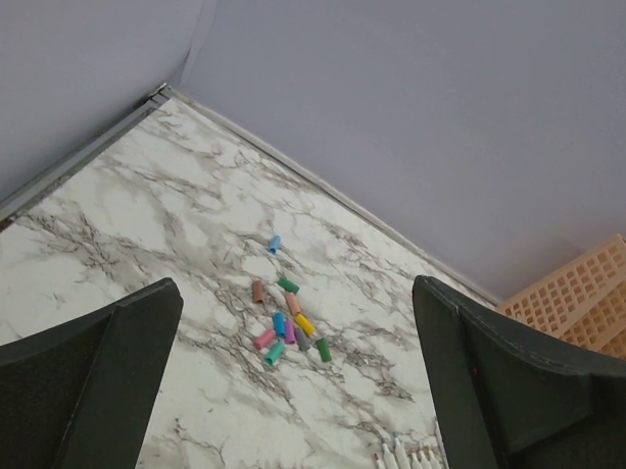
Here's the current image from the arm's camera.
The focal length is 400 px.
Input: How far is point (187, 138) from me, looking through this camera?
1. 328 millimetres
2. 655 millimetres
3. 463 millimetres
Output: 2.
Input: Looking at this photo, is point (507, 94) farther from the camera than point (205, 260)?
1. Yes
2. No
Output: 1.
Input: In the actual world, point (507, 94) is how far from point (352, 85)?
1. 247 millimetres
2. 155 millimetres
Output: 1.
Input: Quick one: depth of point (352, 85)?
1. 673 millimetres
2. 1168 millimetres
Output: 1.
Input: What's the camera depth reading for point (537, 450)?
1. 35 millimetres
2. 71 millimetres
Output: 2.
